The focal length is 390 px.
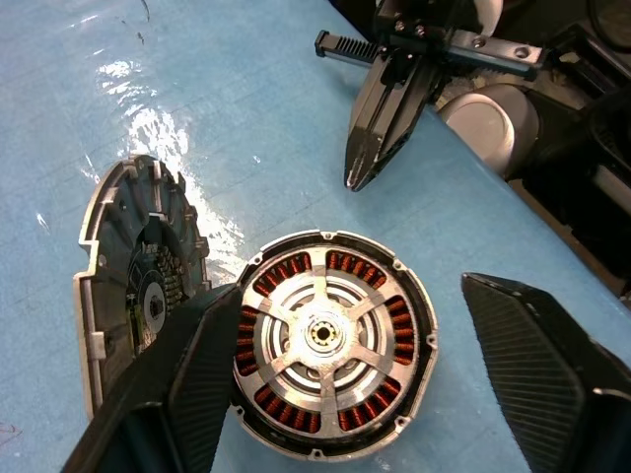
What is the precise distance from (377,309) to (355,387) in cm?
2.9

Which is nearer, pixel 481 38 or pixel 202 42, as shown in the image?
pixel 481 38

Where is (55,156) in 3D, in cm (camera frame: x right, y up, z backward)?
(-16.1, 5.2, -23.5)

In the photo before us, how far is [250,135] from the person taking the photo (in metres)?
0.237

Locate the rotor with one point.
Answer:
(324, 336)

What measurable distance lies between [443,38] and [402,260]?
4.33 inches

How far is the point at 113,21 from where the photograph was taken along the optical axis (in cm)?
27.4

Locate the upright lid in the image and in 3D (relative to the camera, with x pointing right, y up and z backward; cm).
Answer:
(133, 286), at (-5.2, -1.3, -10.9)

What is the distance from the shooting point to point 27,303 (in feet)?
0.669

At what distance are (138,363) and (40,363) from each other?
17.1 cm

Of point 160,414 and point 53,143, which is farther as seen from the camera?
point 53,143

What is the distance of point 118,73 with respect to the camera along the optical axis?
258 millimetres

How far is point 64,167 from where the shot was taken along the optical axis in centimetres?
23.3

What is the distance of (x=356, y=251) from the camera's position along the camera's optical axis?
0.153 meters

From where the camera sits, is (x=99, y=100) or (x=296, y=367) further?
(x=99, y=100)

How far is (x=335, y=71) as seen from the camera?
25.6 cm

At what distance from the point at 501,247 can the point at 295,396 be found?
142 mm

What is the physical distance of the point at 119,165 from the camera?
0.107 meters

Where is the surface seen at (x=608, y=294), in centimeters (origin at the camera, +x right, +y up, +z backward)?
(15.5, -2.8, -20.5)
